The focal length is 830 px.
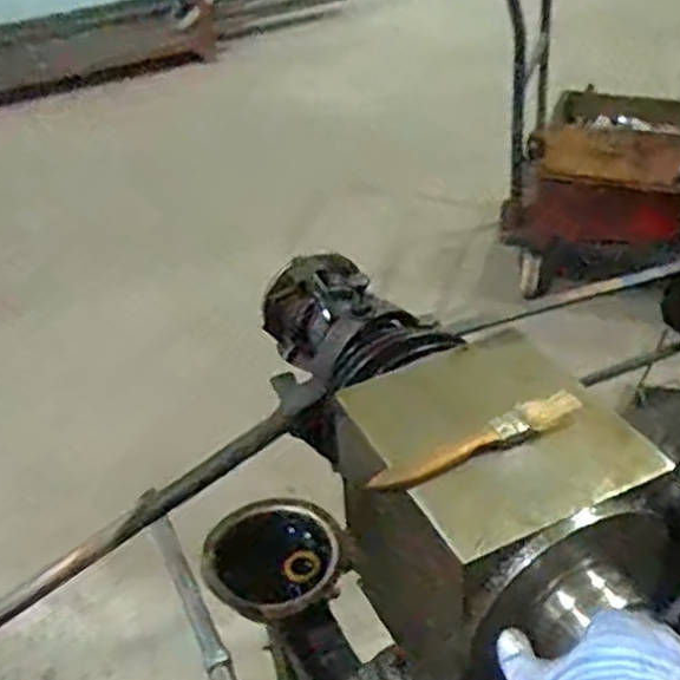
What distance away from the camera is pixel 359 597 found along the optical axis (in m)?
0.747

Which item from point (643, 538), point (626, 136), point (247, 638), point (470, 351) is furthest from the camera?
point (626, 136)

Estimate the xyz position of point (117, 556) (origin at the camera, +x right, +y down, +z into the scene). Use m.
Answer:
(-0.487, 0.474, 1.806)

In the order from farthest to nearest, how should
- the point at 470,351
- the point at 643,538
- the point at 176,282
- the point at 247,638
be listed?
the point at 247,638, the point at 176,282, the point at 643,538, the point at 470,351

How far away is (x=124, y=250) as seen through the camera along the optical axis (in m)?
1.113

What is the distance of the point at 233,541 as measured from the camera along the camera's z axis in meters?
0.791

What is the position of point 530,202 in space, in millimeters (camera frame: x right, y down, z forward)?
(538, -387, 2360)

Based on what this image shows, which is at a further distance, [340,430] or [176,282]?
[176,282]

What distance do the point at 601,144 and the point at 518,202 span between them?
26.8cm

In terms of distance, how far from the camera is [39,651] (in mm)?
1823

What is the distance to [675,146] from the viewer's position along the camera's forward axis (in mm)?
2289

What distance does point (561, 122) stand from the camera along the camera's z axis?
2.268m

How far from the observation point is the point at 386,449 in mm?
619

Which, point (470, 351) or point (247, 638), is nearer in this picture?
point (470, 351)

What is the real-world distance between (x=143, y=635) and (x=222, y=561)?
126.1 centimetres

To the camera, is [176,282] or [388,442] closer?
[388,442]

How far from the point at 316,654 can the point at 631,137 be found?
1.956 meters

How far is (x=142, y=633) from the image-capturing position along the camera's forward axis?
1899 millimetres

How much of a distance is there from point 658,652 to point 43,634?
1704 millimetres

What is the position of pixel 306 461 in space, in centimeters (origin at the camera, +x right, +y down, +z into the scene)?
(-7.4, 26.7, 182.7)

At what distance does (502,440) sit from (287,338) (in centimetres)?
31.0

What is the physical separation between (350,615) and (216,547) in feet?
0.477

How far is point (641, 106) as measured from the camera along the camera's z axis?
2254mm
